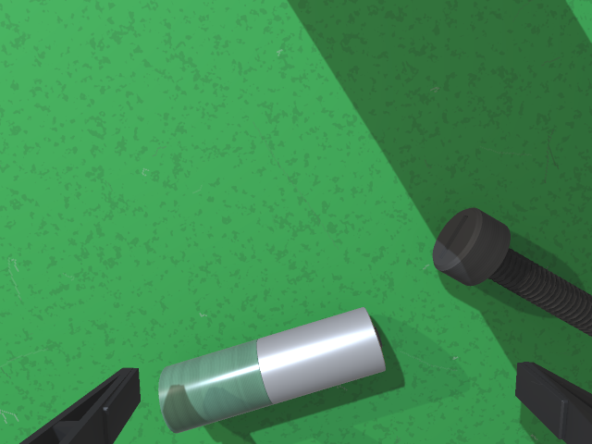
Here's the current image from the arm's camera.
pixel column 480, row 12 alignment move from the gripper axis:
0.051 meters right, then 0.107 meters up
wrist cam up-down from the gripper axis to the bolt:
0.034 meters up
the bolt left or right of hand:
Right
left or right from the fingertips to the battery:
Left
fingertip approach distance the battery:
0.013 meters
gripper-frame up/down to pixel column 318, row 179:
0.054 meters up
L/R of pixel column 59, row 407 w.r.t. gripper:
Left
